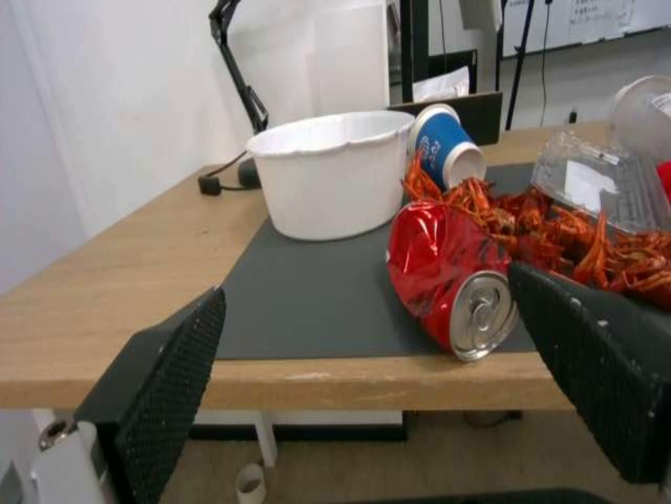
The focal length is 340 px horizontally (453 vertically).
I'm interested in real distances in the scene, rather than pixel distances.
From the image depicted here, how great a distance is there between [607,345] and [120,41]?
1.038 metres

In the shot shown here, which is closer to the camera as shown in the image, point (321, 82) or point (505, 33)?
point (321, 82)

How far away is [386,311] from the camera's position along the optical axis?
0.291 meters

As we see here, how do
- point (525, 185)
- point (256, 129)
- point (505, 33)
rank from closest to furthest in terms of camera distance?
1. point (525, 185)
2. point (256, 129)
3. point (505, 33)

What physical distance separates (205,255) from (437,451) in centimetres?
94.9

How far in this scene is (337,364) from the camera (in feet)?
0.820

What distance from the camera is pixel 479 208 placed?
15.37 inches

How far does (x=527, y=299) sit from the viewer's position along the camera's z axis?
107mm

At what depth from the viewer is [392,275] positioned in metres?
0.298

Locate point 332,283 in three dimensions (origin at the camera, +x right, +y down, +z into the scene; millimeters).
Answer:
(-2, 19, 341)

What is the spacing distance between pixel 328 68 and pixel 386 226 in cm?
42.4

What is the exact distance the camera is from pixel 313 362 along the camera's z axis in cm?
25.5

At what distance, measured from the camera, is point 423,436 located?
1147 millimetres

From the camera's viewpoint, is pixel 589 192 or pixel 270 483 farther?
pixel 270 483

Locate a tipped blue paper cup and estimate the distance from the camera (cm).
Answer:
(443,143), 47.5 cm

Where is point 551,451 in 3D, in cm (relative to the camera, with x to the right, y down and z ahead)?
(68.0, 45.6, 106.3)

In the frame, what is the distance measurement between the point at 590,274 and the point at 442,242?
0.115 meters

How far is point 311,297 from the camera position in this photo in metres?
0.325

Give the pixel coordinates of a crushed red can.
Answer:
(448, 273)
